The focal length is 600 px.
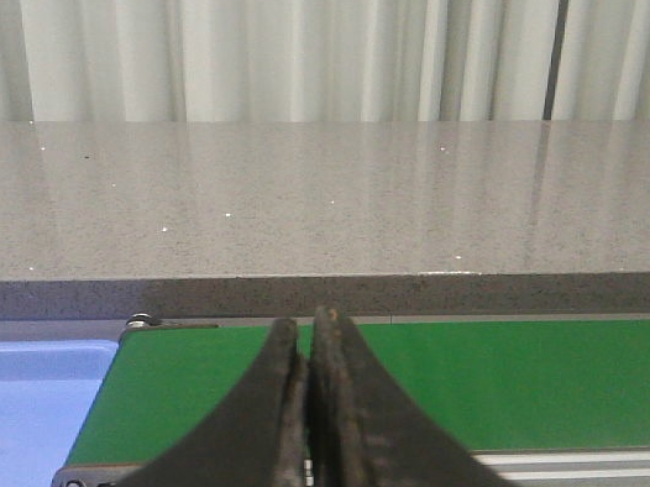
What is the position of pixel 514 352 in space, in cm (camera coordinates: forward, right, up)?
(47.6, 14.6, -8.4)

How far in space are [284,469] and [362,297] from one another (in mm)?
486

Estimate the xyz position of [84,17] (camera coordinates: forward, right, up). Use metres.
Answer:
(1.073, -0.430, 0.404)

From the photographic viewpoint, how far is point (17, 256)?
1.875 ft

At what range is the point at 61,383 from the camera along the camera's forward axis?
54.8 centimetres

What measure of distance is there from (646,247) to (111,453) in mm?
513

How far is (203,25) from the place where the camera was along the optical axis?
1.048 metres

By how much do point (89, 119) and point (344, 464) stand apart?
117.6cm

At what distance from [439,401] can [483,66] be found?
2.820ft

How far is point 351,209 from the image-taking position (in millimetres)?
699

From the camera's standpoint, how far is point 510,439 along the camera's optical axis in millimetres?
391

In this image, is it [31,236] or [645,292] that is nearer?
[645,292]

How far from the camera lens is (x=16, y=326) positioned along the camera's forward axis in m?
0.551

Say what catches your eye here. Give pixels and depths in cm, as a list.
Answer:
- blue bin [4, 428]: 49.5 cm

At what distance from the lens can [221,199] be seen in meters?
0.728

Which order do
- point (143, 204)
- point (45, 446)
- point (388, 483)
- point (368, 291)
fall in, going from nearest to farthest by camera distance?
point (388, 483)
point (45, 446)
point (368, 291)
point (143, 204)

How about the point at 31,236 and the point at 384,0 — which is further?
the point at 384,0

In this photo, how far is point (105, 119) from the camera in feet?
3.744
